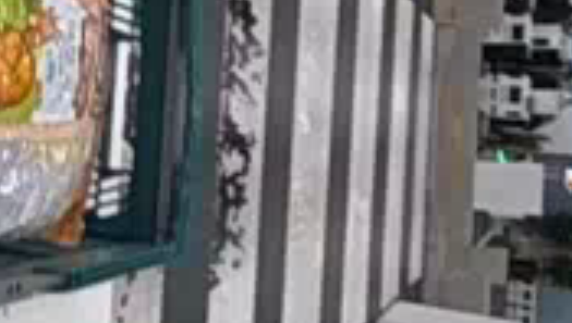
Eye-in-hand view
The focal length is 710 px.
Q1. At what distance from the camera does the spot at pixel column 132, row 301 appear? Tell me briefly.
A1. 2.07 m.

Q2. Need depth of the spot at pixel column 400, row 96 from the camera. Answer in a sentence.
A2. I'd say 5.18 m.

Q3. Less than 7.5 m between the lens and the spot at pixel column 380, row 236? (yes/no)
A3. yes

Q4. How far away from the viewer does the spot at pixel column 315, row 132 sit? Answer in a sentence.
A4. It's roughly 3.48 m from the lens.

